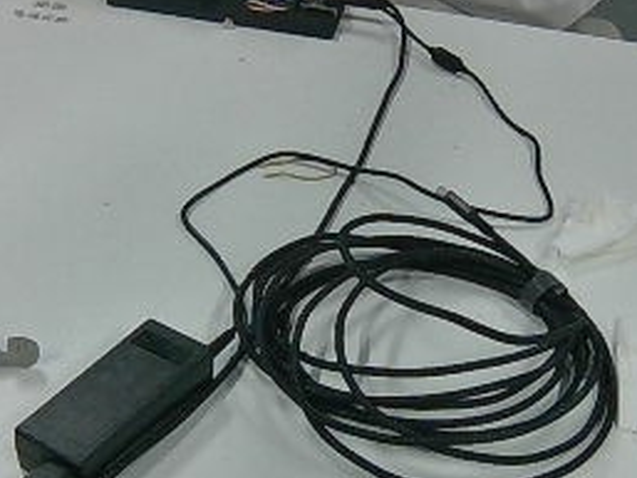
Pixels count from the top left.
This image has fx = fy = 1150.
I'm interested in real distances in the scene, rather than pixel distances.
As the crow flies, the point at column 541, row 30 to the point at column 534, row 444 is 50.9 centimeters.
The depth of the point at column 110, row 263 is 73.7 centimeters.
The point at column 541, row 30 is at a depth of 103.0 centimeters.
In camera coordinates, the point at column 266, row 459 has a depth of 61.1 centimeters.
The point at column 628, row 451 sits 62.8 centimeters from the camera.
Between the point at column 417, row 313 and the point at column 521, row 127, the one that lies farther from the camera is the point at column 521, row 127.
Along the camera's viewing axis, the point at column 534, row 444 is 62.6 centimeters out.
